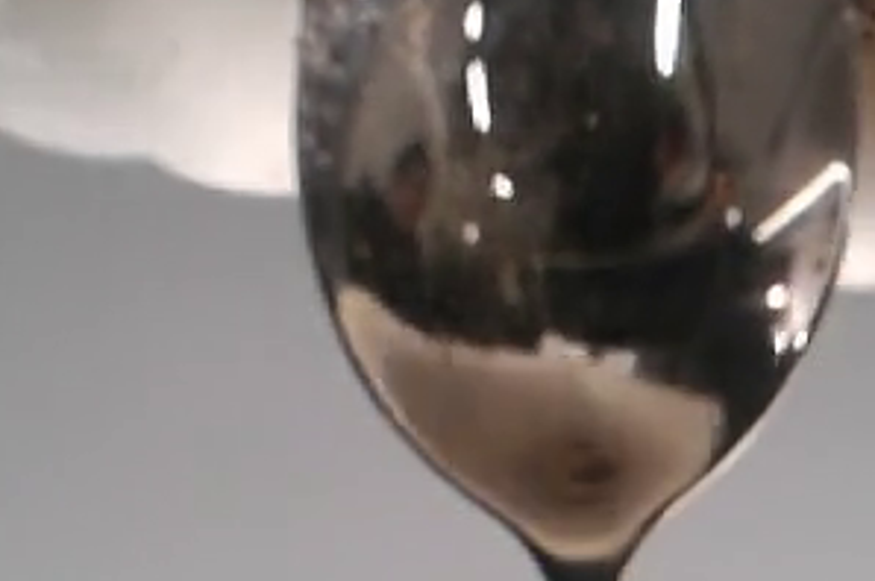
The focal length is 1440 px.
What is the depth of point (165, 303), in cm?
56.0
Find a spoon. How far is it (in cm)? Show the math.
Position in the image: (579, 42)
Edges: (324, 291), (829, 291)
Apparent span = 829 - 324 = 505 px
True span ≈ 3.8 cm
Depth = focal length · true span / apparent span = 1440 · 3.8 / 505 = 10.8 cm
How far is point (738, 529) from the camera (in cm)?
58.4
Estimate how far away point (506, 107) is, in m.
0.10
